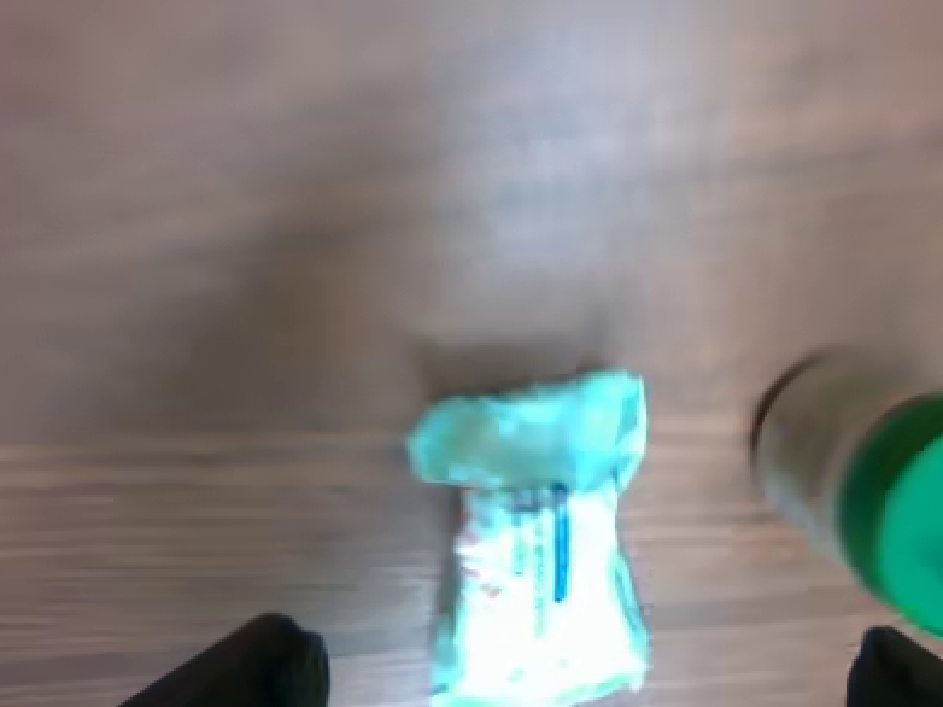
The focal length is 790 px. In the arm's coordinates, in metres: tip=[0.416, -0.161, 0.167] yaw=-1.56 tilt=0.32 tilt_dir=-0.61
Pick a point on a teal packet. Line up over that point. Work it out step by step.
Teal packet: at (541, 647)
Where the gripper would land: (482, 406)
Gap right in the picture ≈ 0.018 m
Gap up in the picture ≈ -0.081 m
Picture right, in the arm's axes = (cos(yaw), sin(yaw)) = (cos(-1.56), sin(-1.56)) = (0.011, -1.000)
Picture up, in the arm's axes = (-sin(yaw), cos(yaw)) = (1.000, 0.011)
Move = gap right * picture right + gap up * picture up = 0.018 * (0.011, -1.000) + (-0.081) * (1.000, 0.011) = (-0.081, -0.019) m
Target = tip + move = (0.416, -0.161) + (-0.081, -0.019) = (0.335, -0.180) m
Distance to move = sqrt((-0.081)^2 + (-0.019)^2) = 0.083 m
Lined up before the move (within 0.02 m)? 0.083 >= 0.02, so no
